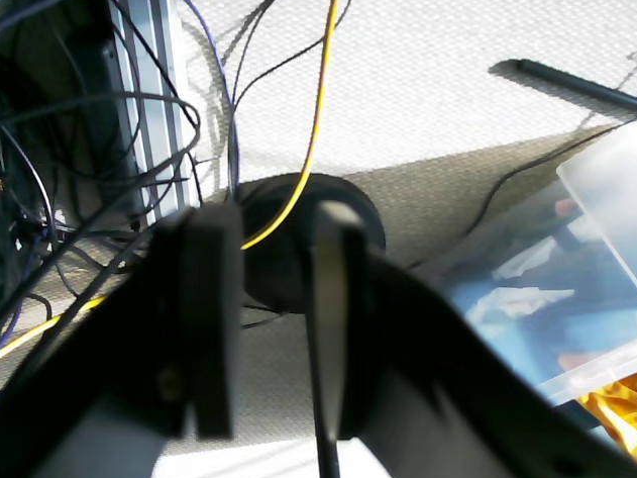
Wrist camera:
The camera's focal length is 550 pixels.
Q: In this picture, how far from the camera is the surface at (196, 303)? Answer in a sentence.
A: As far as I can tell, the surface at (196, 303) is 0.087 m from the camera.
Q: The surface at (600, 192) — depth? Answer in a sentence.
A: Looking through the camera, the surface at (600, 192) is about 0.676 m away.
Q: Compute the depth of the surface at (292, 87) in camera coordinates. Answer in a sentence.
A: The range from the camera to the surface at (292, 87) is 0.652 m.
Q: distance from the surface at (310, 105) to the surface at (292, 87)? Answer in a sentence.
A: The surface at (310, 105) and the surface at (292, 87) sit about 0.030 m from each other.
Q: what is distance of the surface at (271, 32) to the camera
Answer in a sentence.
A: The surface at (271, 32) has a depth from the camera of 0.614 m.
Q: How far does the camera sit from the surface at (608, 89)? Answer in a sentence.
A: From the lens, the surface at (608, 89) is about 0.665 m away.
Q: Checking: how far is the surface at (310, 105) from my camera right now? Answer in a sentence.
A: Measured from the camera, the surface at (310, 105) is 0.664 m away.
